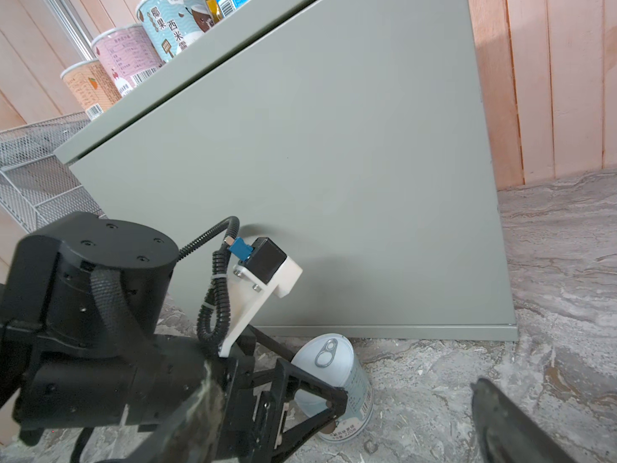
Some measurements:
tool tip to the can at column 328, row 359 along axis: 14.6 cm.
the can at column 328, row 359 lateral displacement: Left: 1.4 cm.
